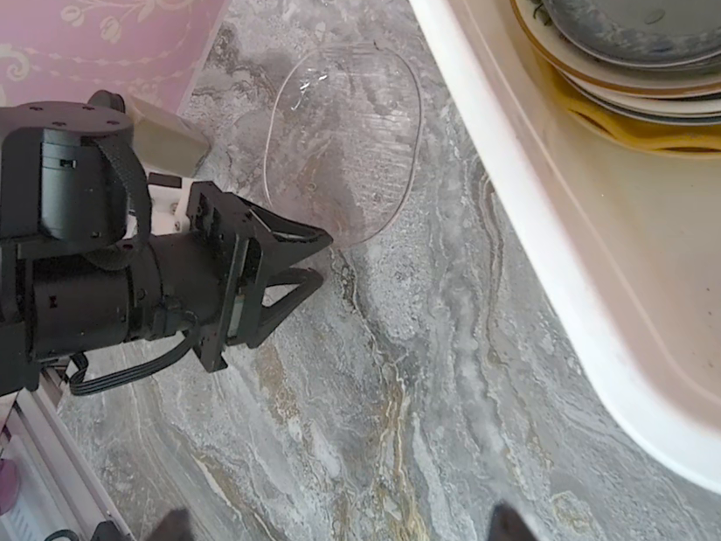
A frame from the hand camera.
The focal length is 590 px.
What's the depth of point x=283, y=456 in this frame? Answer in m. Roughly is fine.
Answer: 0.46
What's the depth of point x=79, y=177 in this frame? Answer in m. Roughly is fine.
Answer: 0.27
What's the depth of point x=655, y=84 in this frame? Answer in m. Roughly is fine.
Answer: 0.28
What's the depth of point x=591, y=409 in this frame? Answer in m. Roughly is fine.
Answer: 0.34
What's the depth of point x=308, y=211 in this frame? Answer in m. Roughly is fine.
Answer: 0.47
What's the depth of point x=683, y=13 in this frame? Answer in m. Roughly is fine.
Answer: 0.28
